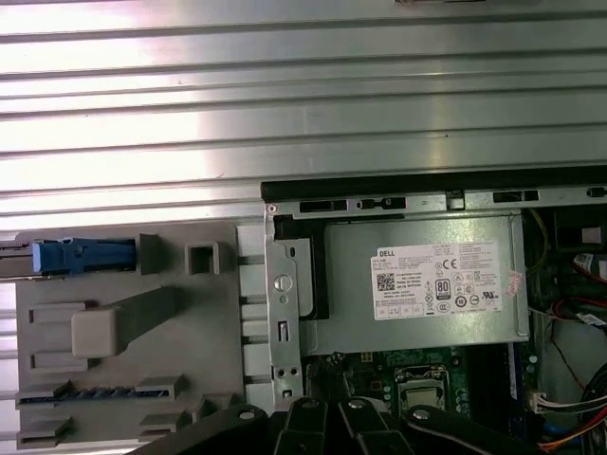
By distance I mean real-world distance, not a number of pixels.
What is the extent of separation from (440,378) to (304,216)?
0.245 metres

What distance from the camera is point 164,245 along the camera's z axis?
1.215ft

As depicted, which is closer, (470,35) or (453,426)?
(453,426)

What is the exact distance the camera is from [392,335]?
0.221 metres

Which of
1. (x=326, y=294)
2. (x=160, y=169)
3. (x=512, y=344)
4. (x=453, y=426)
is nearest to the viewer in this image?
(x=453, y=426)

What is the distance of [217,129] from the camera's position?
1.246 ft

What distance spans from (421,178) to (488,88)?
0.805 ft

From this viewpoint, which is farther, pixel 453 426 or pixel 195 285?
pixel 195 285

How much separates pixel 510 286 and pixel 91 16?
45.2cm

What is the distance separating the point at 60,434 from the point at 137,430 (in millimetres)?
68

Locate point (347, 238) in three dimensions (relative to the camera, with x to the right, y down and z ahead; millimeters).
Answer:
(27, 3, 222)

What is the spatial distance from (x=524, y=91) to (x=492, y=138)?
0.061 m

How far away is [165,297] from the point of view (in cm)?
34.7

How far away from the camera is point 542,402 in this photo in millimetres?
338

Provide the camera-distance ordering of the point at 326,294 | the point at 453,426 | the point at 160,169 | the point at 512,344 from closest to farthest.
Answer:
the point at 453,426 < the point at 326,294 < the point at 512,344 < the point at 160,169

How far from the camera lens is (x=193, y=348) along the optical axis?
36.7 centimetres

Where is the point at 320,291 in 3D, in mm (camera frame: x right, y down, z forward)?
(10, 33, 210)

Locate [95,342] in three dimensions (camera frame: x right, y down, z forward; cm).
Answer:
(-12.7, 6.8, 22.9)

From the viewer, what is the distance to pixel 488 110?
0.385 metres

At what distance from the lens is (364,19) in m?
0.384

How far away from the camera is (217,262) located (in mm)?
332

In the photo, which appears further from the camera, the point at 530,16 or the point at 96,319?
the point at 530,16

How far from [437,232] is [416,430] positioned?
0.135m
